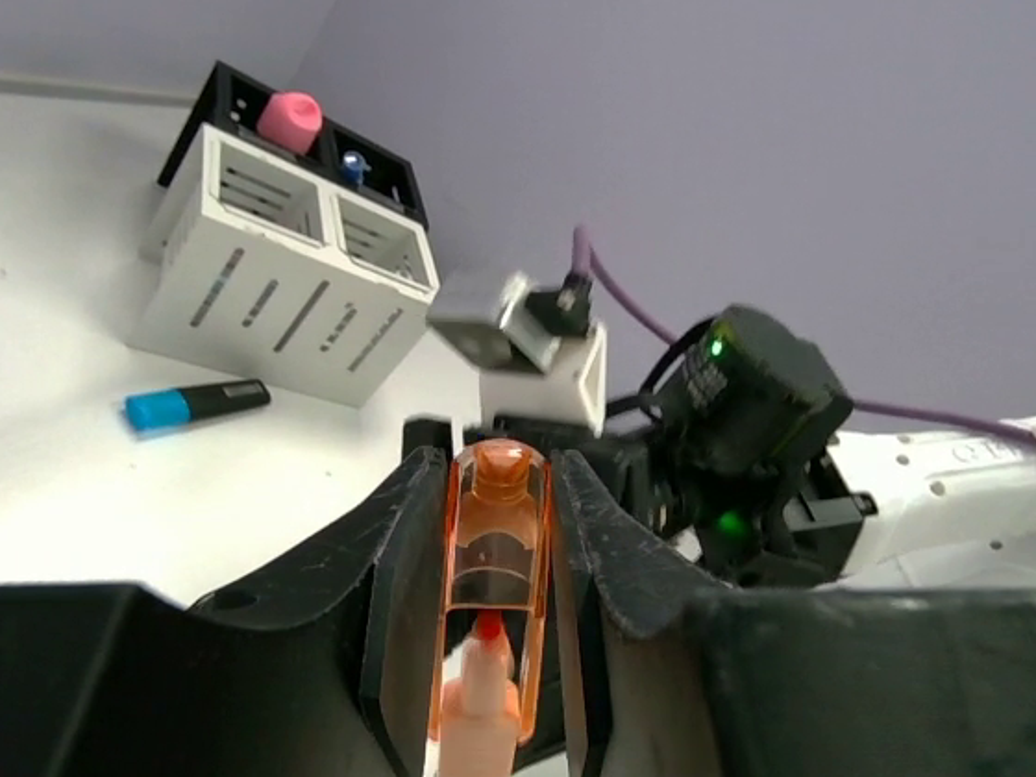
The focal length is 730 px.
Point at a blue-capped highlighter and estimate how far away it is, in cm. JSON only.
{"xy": [195, 407], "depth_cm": 48.7}
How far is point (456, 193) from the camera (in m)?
0.846
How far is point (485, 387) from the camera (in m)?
0.308
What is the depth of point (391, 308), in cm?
54.1
